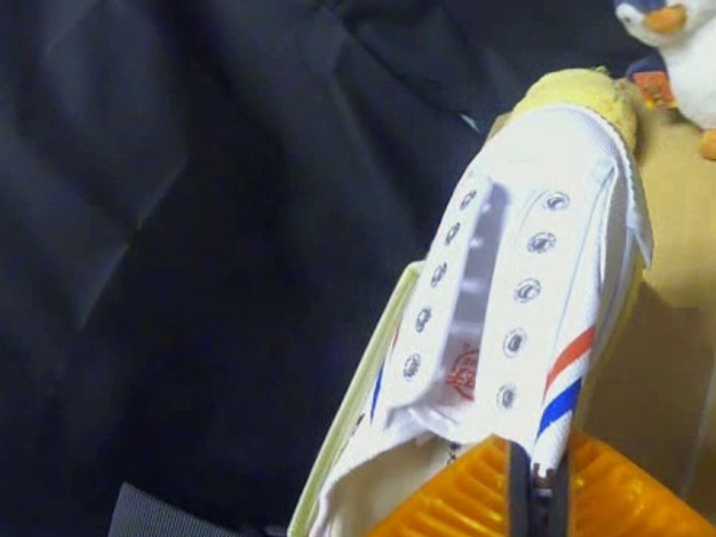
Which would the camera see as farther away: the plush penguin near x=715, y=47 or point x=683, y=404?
It's the plush penguin near x=715, y=47.

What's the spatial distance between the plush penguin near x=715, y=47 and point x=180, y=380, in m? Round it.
I'd say 1.03 m.

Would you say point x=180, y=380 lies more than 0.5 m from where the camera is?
Yep.

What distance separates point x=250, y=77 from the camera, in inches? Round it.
40 in or so.

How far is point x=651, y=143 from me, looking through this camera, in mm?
Looks like 487 mm.

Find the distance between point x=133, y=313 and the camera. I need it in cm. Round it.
93 cm from the camera.

